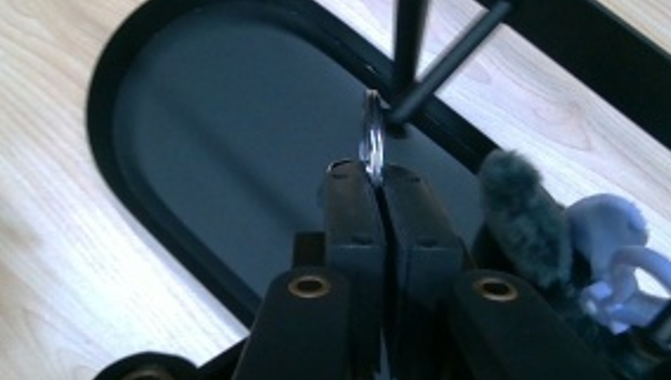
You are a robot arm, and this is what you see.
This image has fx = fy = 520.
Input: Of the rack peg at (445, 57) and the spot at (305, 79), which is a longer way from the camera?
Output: The spot at (305, 79).
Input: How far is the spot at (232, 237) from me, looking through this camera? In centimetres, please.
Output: 29.3 centimeters.
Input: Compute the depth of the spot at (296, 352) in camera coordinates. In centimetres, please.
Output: 6.1 centimeters.
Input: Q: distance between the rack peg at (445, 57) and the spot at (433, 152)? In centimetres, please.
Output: 18.3 centimeters.
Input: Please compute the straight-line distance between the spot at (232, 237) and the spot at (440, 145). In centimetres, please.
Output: 12.9 centimeters.
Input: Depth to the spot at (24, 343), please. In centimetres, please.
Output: 29.5 centimeters.
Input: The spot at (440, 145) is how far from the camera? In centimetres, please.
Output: 29.1 centimeters.
